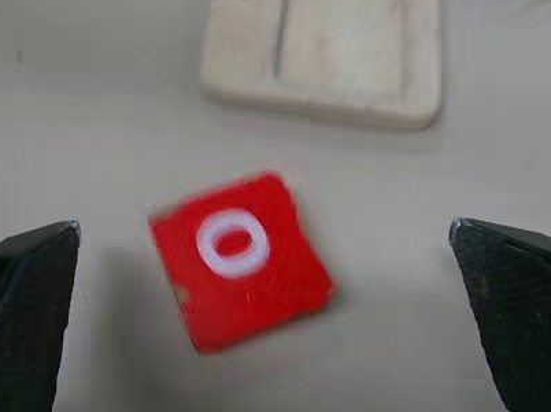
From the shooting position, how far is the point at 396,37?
0.145 m

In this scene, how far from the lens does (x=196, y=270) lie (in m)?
0.108

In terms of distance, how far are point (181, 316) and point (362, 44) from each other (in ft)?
0.274

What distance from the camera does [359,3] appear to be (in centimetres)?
14.8

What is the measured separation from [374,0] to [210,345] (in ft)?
0.335

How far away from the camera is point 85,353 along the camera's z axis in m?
0.104

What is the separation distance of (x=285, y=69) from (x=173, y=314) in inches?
2.61

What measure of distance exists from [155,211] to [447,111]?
76 millimetres

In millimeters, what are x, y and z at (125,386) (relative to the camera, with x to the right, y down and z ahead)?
(-29, 35, 103)

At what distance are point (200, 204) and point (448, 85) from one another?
2.85 inches

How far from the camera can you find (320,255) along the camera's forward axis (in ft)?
0.391

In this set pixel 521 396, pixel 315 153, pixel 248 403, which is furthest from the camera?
pixel 315 153

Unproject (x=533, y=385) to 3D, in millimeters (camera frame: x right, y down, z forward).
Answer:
(36, 25, 82)

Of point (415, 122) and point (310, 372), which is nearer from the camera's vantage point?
point (310, 372)

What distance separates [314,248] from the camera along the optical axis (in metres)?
0.120

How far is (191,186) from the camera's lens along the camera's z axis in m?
0.122

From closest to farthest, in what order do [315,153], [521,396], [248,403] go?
[521,396] < [248,403] < [315,153]

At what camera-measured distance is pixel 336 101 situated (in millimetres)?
132

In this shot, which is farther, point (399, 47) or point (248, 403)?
point (399, 47)

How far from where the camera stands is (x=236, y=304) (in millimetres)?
106

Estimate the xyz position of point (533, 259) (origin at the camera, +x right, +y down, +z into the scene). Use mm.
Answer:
(36, 7, 81)

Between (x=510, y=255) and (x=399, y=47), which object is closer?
(x=510, y=255)

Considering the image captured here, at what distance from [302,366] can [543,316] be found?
47mm
